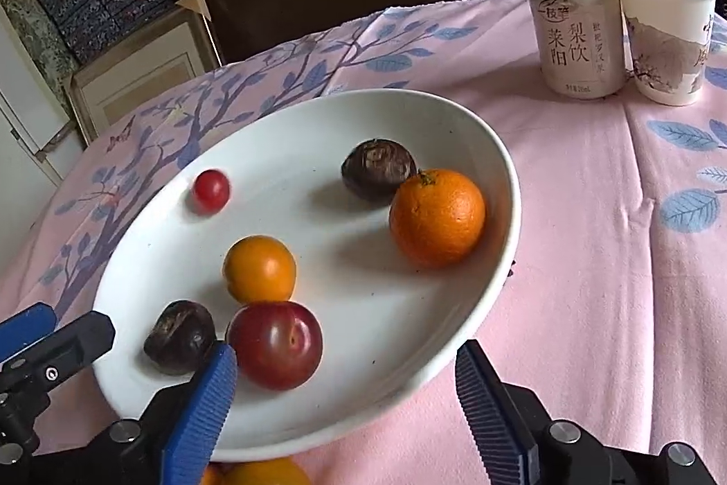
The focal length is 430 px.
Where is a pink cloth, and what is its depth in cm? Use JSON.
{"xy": [704, 287], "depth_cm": 13.7}
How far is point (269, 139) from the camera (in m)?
0.316
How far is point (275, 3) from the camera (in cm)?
101.3
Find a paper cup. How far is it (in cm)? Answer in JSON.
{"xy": [665, 0], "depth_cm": 16.1}
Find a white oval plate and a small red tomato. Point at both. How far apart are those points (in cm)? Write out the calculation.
White oval plate: pixel (397, 322), depth ≈ 18.9 cm
Small red tomato: pixel (273, 337), depth ≈ 16.0 cm
Gap across the image ≈ 5.1 cm
Depth gap = 18.9 − 16.0 = 2.9 cm
Distance = √(gap across the image² + depth gap²) = √(5.1² + 2.9²) = 5.9 cm
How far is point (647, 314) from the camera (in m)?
0.146
